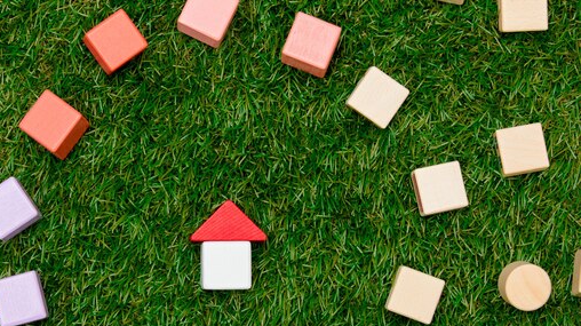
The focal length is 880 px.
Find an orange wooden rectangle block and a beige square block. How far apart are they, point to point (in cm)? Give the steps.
Orange wooden rectangle block: pixel (54, 124), depth ~ 54.8 cm
Beige square block: pixel (377, 97), depth ~ 55.0 cm
Offset in the image plane ~ 20.2 cm
Depth offset = 55.0 - 54.8 = 0.2 cm
Distance = sqrt(offset in the image plane**2 + depth offset**2) = sqrt(20.2**2 + 0.2**2) = 20.2 cm
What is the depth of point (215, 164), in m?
0.560
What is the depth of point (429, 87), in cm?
56.1
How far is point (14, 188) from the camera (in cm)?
55.1
